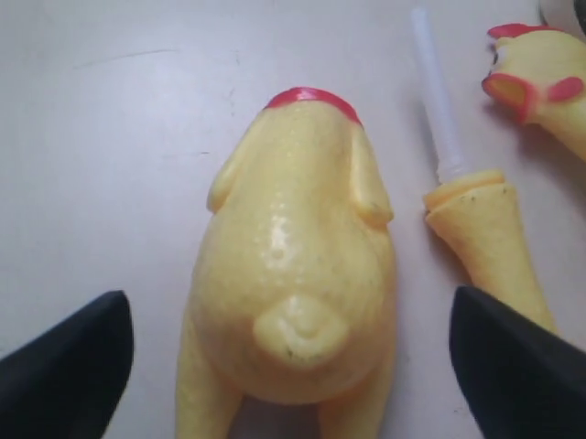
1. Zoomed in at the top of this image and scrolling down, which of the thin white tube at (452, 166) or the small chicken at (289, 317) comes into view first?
the thin white tube
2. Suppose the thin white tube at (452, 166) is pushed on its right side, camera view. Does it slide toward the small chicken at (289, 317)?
yes
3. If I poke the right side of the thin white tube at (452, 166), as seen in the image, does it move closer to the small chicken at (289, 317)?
yes
